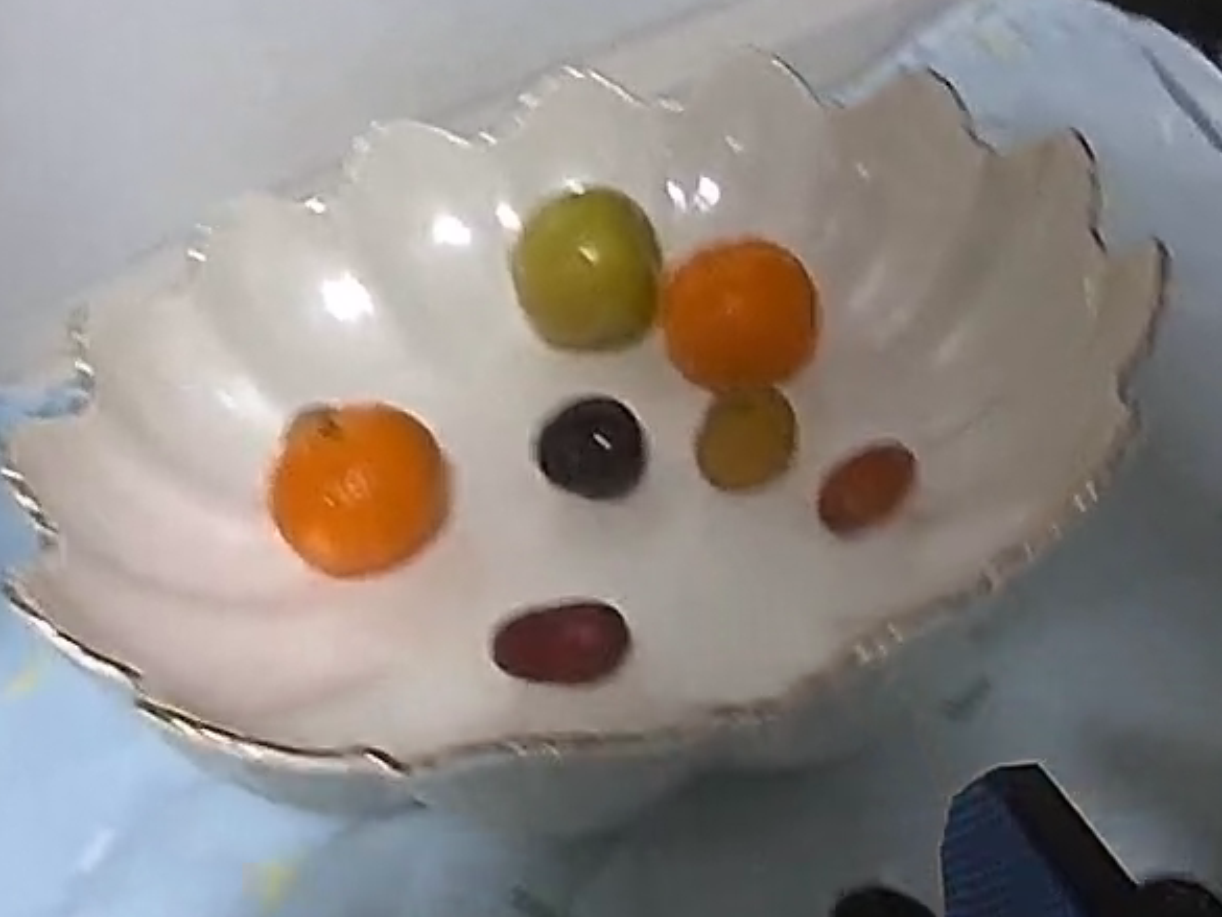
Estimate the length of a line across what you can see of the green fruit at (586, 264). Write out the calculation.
Real size ≈ 4.9 cm
Endpoints: (586, 189), (586, 351)
Apparent size = 351 - 189 = 162 px
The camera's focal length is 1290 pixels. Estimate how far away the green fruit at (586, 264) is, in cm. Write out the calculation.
Distance = focal length · real size / apparent size = 1290 · 4.9 / 162 = 39.0 cm
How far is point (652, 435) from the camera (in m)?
0.357
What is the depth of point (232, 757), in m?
0.217
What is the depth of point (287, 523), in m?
0.332
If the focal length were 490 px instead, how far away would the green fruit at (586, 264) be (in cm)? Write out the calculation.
Distance = focal length · real size / apparent size = 490 · 4.9 / 162 = 14.8 cm
